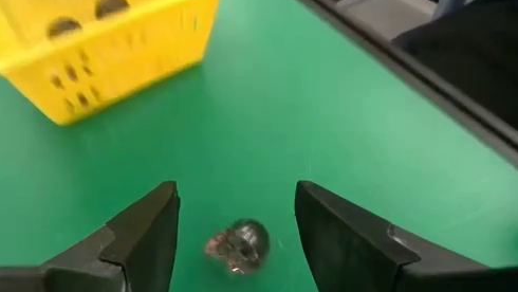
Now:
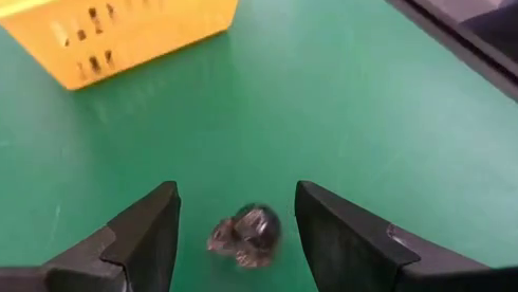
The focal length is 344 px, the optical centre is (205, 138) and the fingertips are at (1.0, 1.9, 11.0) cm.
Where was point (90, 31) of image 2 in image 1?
[80, 73]
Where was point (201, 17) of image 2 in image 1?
[176, 55]
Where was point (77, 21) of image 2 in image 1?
[69, 66]
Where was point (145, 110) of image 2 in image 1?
[129, 138]
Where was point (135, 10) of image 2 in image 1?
[120, 52]
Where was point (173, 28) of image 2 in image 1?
[152, 65]
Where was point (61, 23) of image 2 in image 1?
[55, 69]
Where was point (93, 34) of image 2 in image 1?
[83, 75]
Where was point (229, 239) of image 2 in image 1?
[222, 251]
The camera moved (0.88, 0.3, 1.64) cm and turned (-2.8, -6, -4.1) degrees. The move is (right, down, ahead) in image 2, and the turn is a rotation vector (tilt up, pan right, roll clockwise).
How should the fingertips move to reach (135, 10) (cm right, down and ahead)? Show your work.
Same point in image 1: (120, 52)
Lens distortion: small
Corrected for the turn = (120, 52) rotated by (2.8, 6, 4.1) degrees = (163, 31)
Parallax in x = 163 - 135 = 28 px
Pixels from centre = 163 - 205 = -42 px
Depth = (focal length * move right - pixels from centre * move ahead) / parallax = (344 * 0.88 - (-42) * 1.64) / 28 = (302.72 - (-68.88)) / 28 = 371.6 / 28 = 13.3 cm
Right of the camera = (x - centre x) * depth / focal length = (135 - 205) * 13.3 / 344 = -2.7 cm
Down from the camera = (y - centre y) * depth / focal length = (10 - 138) * 13.3 / 344 = -4.9 cm
Offset = (right, down, depth) - fingertips = (-2.7, -4.9, 13.3) - (1.0, 1.9, 11.0) = (-3.7, -6.8, 2.3) cm
Between the fingers? no
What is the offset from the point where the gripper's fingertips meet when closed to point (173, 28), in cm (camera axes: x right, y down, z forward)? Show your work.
Same point in image 1: (152, 65)
Lens distortion: small
Corrected for the turn = (152, 65) rotated by (2.8, 6, 4.1) degrees = (194, 46)
Parallax in x = 194 - 173 = 21 px
Pixels from centre = 194 - 205 = -11 px
Depth = (focal length * move right - pixels from centre * move ahead) / parallax = (344 * 0.88 - (-11) * 1.64) / 21 = (302.72 - (-18.04)) / 21 = 320.76 / 21 = 15.3 cm
Right of the camera = (x - centre x) * depth / focal length = (173 - 205) * 15.3 / 344 = -1.4 cm
Down from the camera = (y - centre y) * depth / focal length = (28 - 138) * 15.3 / 344 = -4.9 cm
Offset = (right, down, depth) - fingertips = (-1.4, -4.9, 15.3) - (1.0, 1.9, 11.0) = (-2.4, -6.8, 4.3) cm
Between the fingers? no
